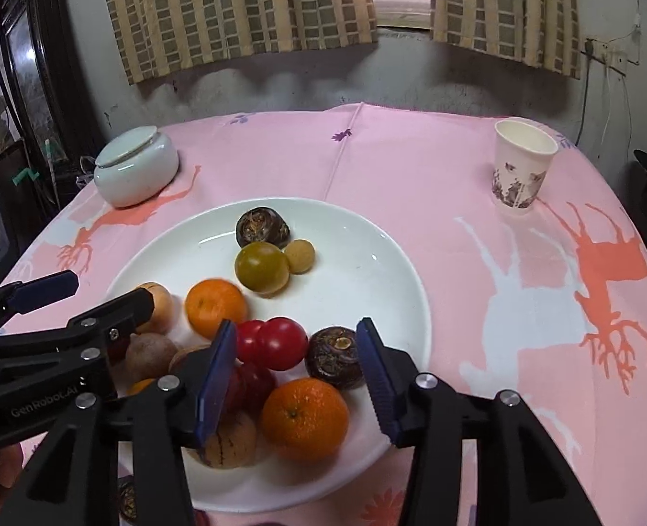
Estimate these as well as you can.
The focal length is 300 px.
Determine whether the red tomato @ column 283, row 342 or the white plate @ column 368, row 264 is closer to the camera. The red tomato.
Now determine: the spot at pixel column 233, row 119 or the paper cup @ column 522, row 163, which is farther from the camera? The spot at pixel column 233, row 119.
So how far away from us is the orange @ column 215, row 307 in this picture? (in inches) About 7.3 in.
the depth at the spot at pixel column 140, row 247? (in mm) About 287 mm.
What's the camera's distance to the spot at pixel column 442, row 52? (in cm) About 65.7 cm.
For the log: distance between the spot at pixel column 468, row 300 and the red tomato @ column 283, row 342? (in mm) About 148 mm.
